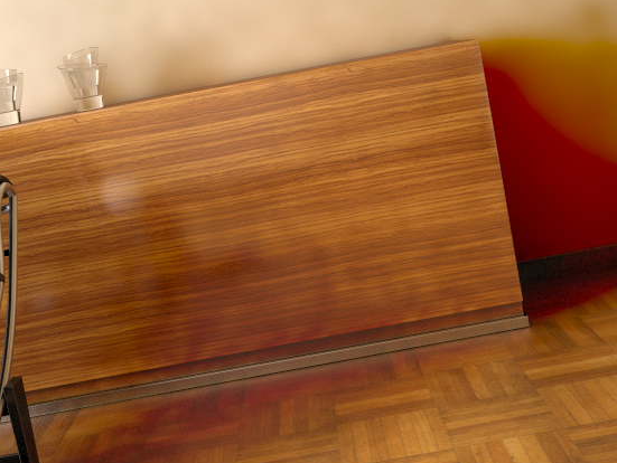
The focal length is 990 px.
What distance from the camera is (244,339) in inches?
121

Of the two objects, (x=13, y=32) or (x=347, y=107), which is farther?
(x=13, y=32)

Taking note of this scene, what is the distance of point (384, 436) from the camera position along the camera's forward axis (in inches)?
98.0

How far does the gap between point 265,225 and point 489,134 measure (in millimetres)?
729

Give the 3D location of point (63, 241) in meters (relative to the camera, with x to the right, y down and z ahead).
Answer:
(-0.74, 0.03, 3.01)

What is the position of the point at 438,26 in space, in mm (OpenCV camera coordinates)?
(446, -703, 3343)

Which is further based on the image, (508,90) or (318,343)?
(508,90)

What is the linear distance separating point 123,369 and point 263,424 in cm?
59

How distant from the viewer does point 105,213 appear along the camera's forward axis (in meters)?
3.00

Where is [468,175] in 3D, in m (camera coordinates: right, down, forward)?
(0.48, -0.17, 2.99)

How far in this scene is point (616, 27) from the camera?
335 centimetres

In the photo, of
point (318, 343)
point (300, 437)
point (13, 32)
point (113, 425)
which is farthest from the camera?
point (13, 32)

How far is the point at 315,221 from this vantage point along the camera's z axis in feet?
9.89

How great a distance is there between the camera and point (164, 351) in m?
3.08

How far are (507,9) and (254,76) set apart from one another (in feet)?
2.95

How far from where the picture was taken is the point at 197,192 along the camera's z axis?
2.99 meters

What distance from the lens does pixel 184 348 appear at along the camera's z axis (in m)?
3.08

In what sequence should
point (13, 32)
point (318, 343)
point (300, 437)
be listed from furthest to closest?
1. point (13, 32)
2. point (318, 343)
3. point (300, 437)

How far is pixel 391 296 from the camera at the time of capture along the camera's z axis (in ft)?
10.0

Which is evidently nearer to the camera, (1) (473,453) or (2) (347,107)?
(1) (473,453)

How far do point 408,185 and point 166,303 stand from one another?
0.82 m

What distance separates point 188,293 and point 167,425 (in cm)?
41

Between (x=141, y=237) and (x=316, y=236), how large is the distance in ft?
1.74
